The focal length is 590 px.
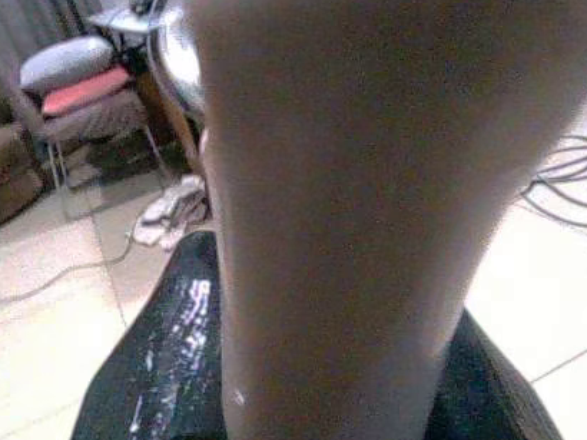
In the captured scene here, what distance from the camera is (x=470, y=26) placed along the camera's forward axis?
4.5cm

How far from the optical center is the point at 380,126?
0.153 ft

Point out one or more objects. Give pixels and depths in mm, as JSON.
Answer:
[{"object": "beige handle", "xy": [382, 152], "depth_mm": 48}]

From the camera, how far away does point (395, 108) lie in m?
0.05

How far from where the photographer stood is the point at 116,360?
7.8 centimetres

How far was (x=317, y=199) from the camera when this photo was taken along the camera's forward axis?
5.0 cm

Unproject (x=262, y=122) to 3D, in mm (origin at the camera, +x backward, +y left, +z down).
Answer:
(-49, 3, -8)

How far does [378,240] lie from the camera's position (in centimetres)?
5.1

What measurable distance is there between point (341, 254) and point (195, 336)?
0.02 meters

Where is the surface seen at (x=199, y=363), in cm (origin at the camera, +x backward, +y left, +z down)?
(-5.9, 1.0, 1.5)

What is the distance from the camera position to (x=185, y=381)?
58mm

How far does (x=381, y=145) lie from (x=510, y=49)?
0.01 m

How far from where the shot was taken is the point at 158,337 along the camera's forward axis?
0.06m
